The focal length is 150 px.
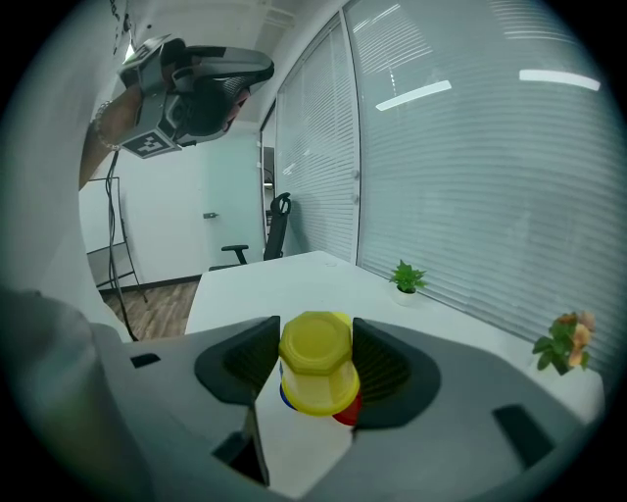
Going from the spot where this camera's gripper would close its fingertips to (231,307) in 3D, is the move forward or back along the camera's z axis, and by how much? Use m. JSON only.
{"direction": "forward", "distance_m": 0.244}

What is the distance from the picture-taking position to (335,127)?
57.6cm

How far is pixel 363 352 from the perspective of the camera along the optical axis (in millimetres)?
77

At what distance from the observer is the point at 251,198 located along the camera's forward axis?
6.719 ft

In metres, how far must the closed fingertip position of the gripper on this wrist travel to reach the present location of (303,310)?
0.263

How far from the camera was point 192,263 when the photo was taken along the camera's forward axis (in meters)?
1.832

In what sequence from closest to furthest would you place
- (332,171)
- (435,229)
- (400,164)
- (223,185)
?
(435,229)
(400,164)
(332,171)
(223,185)

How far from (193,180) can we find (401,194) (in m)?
2.435

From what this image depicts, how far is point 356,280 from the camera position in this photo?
480 millimetres

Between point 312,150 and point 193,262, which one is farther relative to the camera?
point 193,262

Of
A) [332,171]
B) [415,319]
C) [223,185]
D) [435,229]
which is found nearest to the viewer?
[415,319]

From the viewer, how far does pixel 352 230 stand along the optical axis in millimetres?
594

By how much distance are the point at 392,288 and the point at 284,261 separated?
17.71 inches

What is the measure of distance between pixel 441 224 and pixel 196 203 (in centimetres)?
249.2

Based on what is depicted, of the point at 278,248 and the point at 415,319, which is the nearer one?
the point at 415,319

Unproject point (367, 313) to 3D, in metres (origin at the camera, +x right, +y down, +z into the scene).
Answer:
(0.127, 0.156, 0.328)

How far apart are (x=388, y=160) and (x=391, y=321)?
47.2cm

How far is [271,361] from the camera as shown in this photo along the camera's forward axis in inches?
3.32

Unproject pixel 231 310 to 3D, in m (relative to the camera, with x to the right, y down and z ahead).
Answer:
(-0.214, 0.161, 0.339)

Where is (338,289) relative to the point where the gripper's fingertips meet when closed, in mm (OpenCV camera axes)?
(79, 72, 327)

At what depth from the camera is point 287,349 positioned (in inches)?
3.26

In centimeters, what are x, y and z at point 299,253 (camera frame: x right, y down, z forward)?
(-11.6, 4.0, 111.7)

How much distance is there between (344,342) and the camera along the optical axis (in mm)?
85

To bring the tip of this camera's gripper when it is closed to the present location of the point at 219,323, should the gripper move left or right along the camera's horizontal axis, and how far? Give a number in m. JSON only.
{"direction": "left", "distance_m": 0.214}

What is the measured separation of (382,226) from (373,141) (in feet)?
1.011

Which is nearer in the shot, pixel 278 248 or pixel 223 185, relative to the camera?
pixel 278 248

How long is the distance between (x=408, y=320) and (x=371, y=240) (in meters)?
0.310
